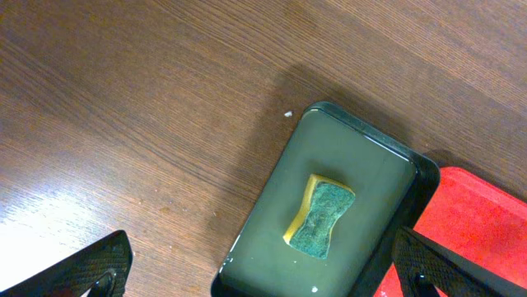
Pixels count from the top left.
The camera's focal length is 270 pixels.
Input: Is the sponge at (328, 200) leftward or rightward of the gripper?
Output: For the sponge at (328, 200), it's right.
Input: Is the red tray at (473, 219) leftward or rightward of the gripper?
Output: For the red tray at (473, 219), it's right.
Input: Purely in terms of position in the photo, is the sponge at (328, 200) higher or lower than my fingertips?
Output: In the photo, the sponge at (328, 200) appears higher than the fingertips.
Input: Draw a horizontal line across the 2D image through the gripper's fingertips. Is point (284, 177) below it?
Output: No.
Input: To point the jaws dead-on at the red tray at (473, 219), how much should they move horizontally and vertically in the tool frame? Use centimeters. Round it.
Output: You'd move 29 cm to the right and 18 cm down.
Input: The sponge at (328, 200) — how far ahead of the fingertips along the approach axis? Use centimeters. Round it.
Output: About 19 cm along the axis.
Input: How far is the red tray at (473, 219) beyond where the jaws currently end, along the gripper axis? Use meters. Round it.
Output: Close to 0.22 m.
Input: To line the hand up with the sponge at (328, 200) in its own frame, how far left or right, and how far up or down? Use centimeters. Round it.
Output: To center the sponge at (328, 200) on the tool axis, the gripper moves 8 cm to the right and 13 cm down.
